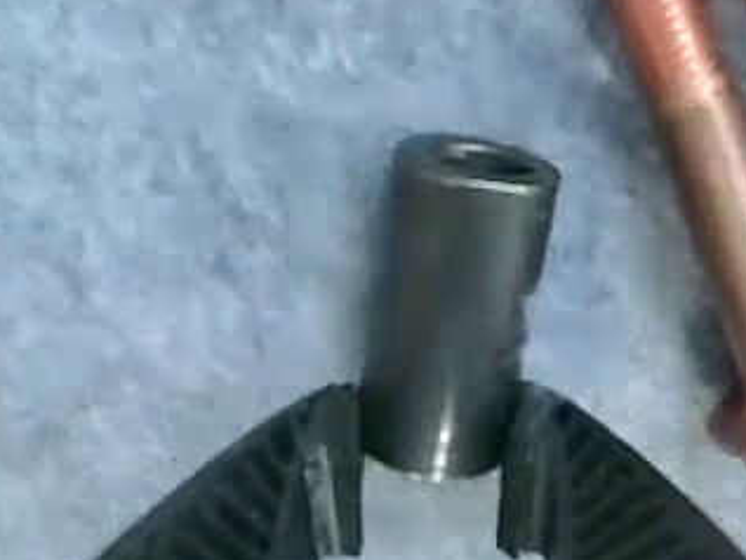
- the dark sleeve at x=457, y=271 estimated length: 37 mm
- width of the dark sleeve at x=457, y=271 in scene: 16 mm
